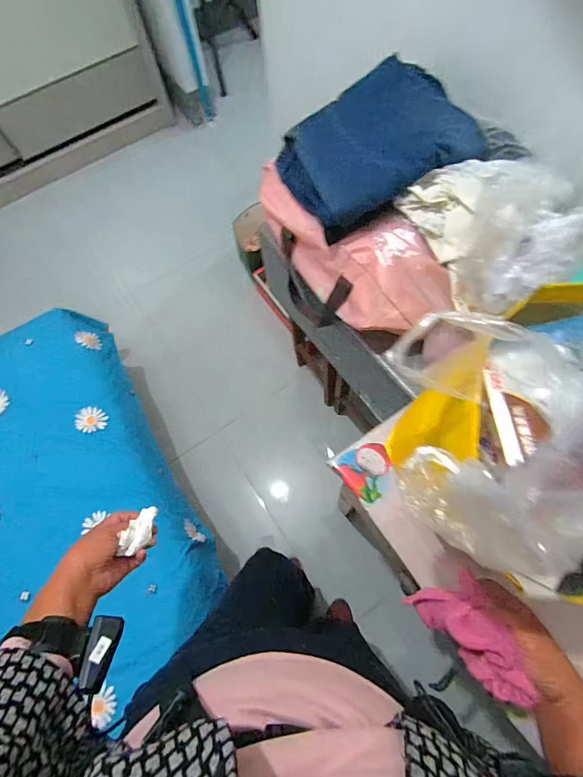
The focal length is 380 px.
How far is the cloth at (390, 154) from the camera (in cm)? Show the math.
Endpoints: (299, 205), (448, 96)
Actual span ≈ 33.0 cm
Span in pixels = √((448 − 299)² + (205 − 96)²) = 185 px
Depth = focal length × actual span / span in pixels = 380 × 33.0 / 185 = 67.8 cm
